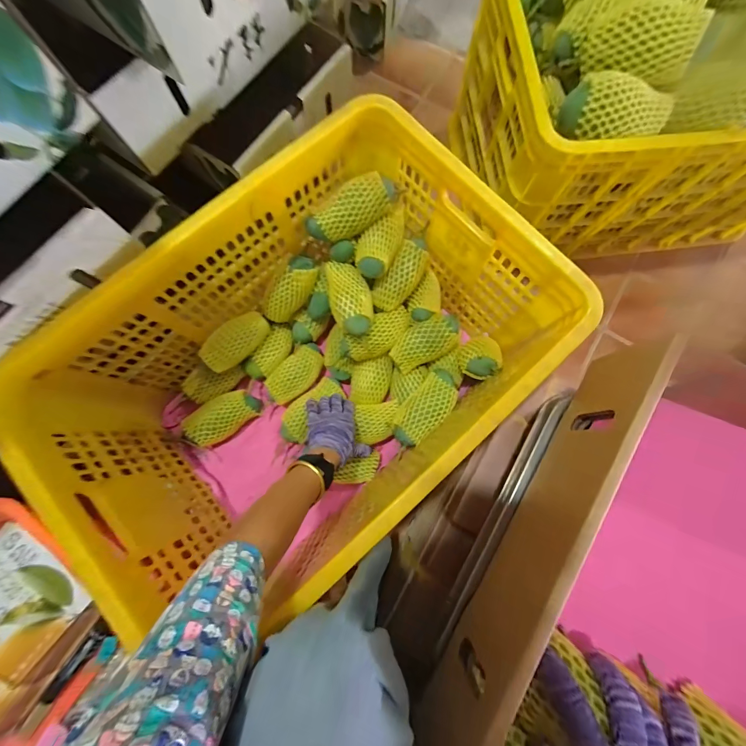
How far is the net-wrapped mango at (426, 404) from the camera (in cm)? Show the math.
Edge pixels: (452, 376), (398, 441)
Actual size ≈ 14.3 cm
Size in the image = sqrt((452 - 398)^2 + (441 - 376)^2) = 85 px
Focal length ≈ 330 px
Depth = focal length * actual size / size in the image = 330 * 14.3 / 85 = 55.5 cm
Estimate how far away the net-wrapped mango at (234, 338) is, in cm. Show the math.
Edge pixels: (205, 365), (264, 317)
Actual size ≈ 13.4 cm
Size in the image = sqrt((264 - 205)^2 + (365 - 317)^2) = 76 px
Depth = focal length * actual size / size in the image = 330 * 13.4 / 76 = 58.2 cm
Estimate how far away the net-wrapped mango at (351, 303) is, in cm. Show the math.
Edge pixels: (344, 263), (356, 336)
Actual size ≈ 12.4 cm
Size in the image = sqrt((356 - 344)^2 + (336 - 263)^2) = 74 px
Depth = focal length * actual size / size in the image = 330 * 12.4 / 74 = 55.3 cm
